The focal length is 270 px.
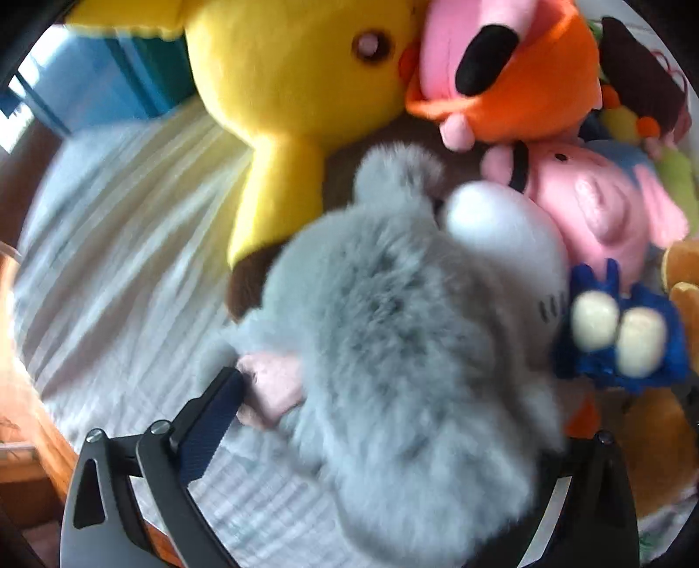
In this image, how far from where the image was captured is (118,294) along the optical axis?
0.398ft

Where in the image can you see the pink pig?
(599, 206)

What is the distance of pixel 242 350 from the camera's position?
3.71 inches

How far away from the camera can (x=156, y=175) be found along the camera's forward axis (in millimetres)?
141

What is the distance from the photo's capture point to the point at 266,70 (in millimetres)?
72

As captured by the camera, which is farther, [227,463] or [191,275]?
[191,275]

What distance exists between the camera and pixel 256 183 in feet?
0.341

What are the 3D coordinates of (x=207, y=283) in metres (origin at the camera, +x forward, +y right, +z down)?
(0.125, -0.073, -0.006)

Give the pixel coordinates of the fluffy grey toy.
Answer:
(393, 350)

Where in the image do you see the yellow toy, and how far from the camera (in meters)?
(284, 88), 0.081 meters

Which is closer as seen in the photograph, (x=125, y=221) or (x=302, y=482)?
(x=302, y=482)

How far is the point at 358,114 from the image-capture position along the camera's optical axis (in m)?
0.102

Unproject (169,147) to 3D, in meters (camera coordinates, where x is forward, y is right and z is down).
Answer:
(0.149, -0.137, -0.113)

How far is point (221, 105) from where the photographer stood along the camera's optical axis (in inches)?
3.28

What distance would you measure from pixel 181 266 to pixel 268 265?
0.227 feet

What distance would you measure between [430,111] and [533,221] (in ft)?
0.177

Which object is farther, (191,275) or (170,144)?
(170,144)

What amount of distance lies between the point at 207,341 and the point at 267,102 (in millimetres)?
112

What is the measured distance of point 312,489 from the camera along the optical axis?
4.05 inches

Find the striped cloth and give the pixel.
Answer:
(114,262)

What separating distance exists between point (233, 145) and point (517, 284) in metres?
0.177
